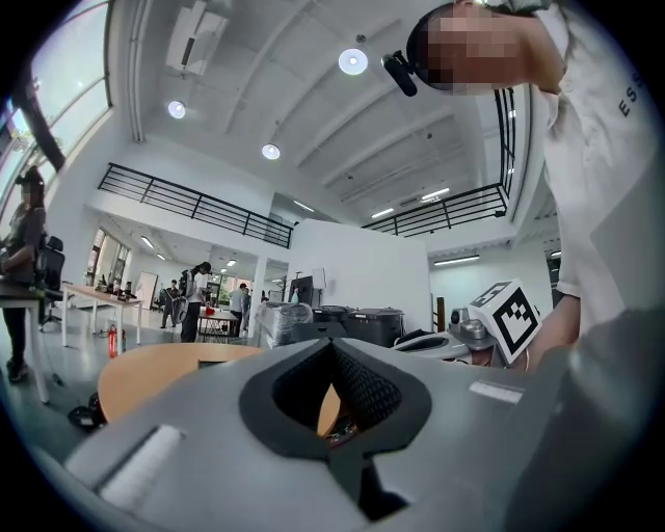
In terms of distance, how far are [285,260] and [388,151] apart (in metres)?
5.055

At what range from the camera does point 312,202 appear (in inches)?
239.83

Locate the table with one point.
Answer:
(157, 369)

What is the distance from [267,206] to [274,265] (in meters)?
2.020

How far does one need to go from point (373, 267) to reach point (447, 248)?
7.494ft

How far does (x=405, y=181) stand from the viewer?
5.683m

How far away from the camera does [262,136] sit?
13.196 feet

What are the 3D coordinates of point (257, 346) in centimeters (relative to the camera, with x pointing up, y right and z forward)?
(-92.4, -83.9, 152.9)

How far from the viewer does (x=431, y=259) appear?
4.202 m

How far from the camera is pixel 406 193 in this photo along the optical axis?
6.380 m

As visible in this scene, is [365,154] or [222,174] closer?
[222,174]

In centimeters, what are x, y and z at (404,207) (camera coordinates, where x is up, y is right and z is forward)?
(258.6, 329.5, 658.0)

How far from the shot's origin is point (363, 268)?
2.750 meters

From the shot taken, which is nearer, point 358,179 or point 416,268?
point 416,268

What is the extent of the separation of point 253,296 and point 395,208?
674.5 cm

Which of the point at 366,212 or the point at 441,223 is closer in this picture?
the point at 441,223

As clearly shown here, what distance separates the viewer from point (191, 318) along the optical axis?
1.965 metres

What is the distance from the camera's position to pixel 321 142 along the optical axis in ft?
14.313
